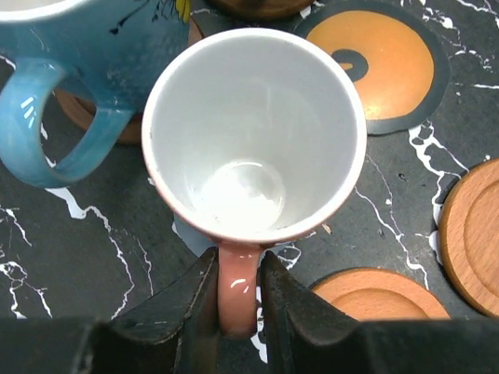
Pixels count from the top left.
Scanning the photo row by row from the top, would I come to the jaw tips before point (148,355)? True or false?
true
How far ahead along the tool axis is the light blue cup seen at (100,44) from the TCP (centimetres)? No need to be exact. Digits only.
3
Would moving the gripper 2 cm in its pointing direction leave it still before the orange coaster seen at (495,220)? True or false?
true
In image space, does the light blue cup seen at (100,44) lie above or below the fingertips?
above
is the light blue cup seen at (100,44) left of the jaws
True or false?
true
